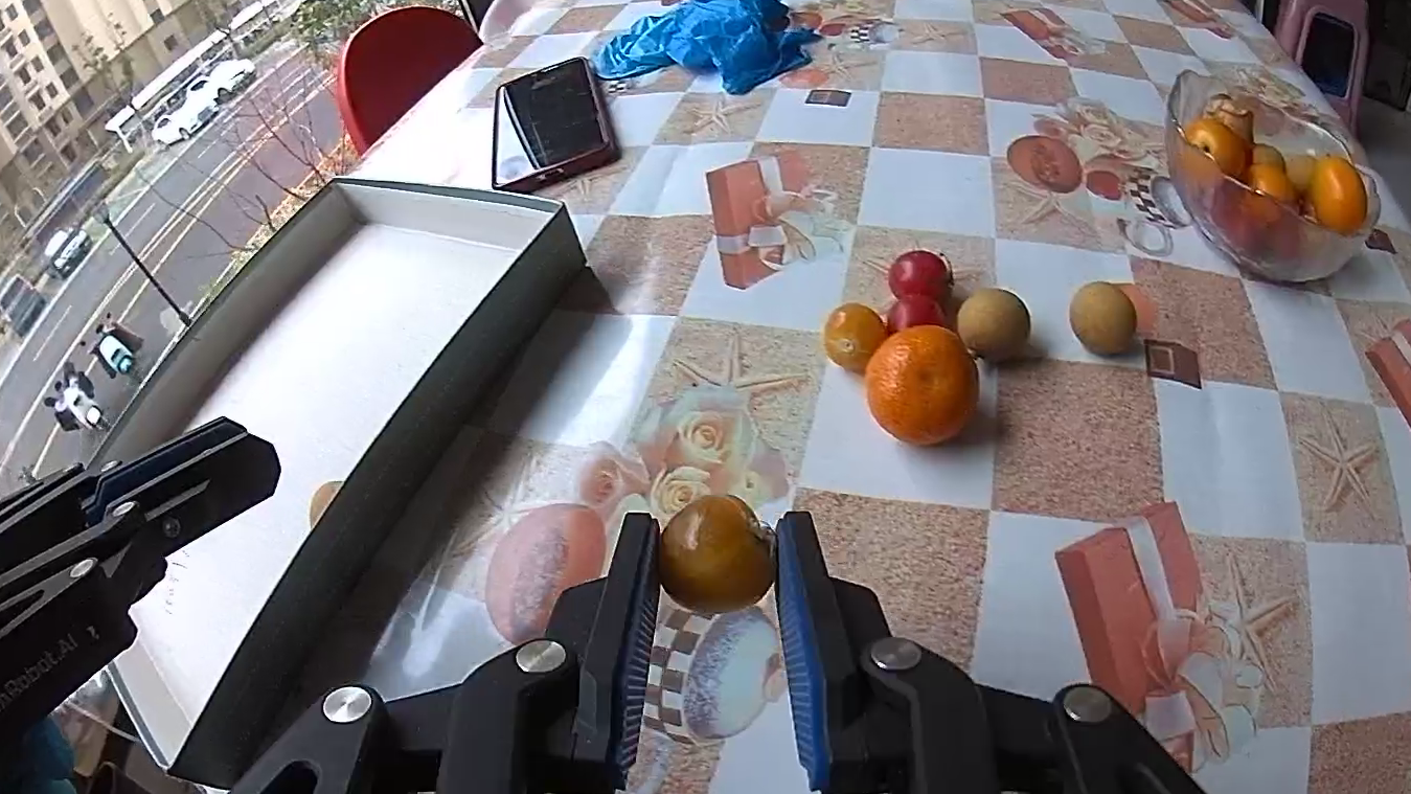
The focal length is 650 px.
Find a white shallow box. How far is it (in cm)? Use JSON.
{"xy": [354, 344], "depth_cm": 29.3}
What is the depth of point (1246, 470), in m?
0.171
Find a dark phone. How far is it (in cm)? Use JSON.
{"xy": [551, 113], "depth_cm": 39.3}
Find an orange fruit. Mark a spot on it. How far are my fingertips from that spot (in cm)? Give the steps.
Where the fingertips would meet: pixel (718, 550), depth ≈ 12.9 cm
Orange fruit: pixel (924, 378), depth ≈ 18.9 cm
Forward = object depth − fingertip depth = 18.9 − 12.9 = 6.0 cm
Right of the fingertips ≈ 6.3 cm
Down from the fingertips ≈ -3.5 cm
Distance = √(forward² + right² + down²) = √(6.0² + 6.3² + (-3.5)²) = 9.4 cm
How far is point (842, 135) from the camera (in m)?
0.329
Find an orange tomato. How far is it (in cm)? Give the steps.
Location: (854, 331)
Opposite edges: (833, 361), (870, 307)
Size in the image = √((870 − 833)² + (361 − 307)²) = 65 px
Physical size ≈ 2.3 cm
Depth = focal length × physical size ÷ size in the image = 650 × 2.3 ÷ 65 = 23.0 cm
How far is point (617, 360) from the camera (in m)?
0.256
